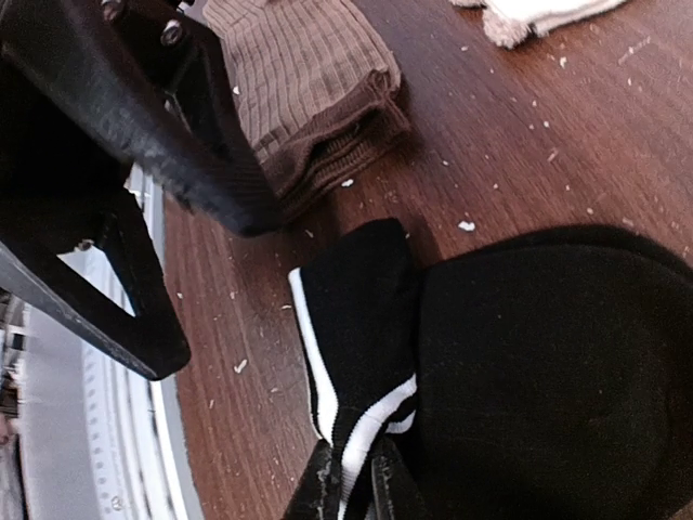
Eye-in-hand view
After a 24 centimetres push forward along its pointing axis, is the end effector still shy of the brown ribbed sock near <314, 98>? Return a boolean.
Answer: false
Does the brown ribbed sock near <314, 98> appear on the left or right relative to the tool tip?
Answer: left
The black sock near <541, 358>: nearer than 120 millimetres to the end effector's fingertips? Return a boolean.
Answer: true
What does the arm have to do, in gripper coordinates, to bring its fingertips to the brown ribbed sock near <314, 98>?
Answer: 1.8 centimetres to the left / 9.1 centimetres up / 9.9 centimetres forward
